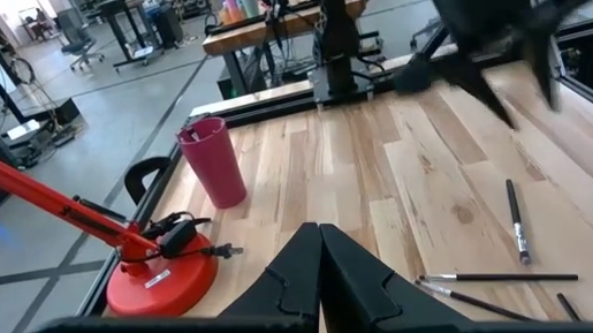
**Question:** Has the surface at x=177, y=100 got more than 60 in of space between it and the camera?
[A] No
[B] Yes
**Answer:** [B]

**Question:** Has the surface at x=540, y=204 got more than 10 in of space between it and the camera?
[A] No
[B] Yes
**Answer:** [B]

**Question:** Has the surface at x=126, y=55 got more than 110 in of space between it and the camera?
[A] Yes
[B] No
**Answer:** [A]

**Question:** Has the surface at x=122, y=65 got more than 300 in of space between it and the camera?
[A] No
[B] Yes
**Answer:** [A]

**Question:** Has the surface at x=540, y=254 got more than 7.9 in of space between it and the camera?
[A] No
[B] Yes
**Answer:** [B]

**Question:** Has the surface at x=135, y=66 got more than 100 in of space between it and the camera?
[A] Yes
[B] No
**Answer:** [A]

